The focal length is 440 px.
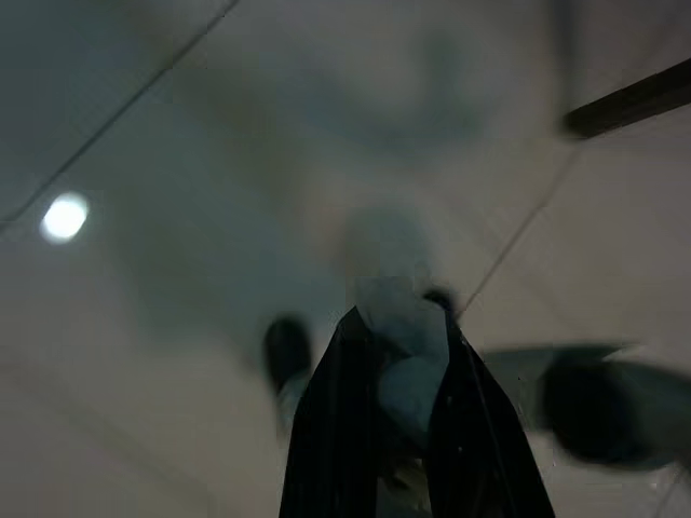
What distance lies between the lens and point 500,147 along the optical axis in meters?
0.79

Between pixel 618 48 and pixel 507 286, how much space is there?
1.805ft

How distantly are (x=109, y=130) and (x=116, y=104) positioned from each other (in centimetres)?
3.7

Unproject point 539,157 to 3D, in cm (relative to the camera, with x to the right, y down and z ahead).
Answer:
(33.8, -18.3, 80.9)

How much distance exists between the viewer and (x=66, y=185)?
0.57 m

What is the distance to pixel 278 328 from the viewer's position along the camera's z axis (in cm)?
62.7

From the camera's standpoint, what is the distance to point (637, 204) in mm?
860

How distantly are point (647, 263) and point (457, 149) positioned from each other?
446 mm

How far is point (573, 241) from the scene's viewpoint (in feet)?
2.65

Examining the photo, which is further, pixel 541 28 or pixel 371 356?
pixel 541 28

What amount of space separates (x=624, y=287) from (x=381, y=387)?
2.994ft

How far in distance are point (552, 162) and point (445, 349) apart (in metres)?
0.83

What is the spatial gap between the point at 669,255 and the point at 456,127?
1.670 feet

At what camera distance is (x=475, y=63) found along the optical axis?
0.80 m

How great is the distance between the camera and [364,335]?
3.33 inches

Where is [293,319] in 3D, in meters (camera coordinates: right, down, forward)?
(-0.089, 0.092, 0.639)

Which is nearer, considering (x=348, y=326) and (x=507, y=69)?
(x=348, y=326)

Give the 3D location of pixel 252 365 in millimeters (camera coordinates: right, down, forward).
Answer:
(-142, 150, 609)

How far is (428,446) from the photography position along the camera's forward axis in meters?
0.07

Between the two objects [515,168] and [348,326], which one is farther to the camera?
[515,168]

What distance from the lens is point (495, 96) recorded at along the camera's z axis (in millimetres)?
804
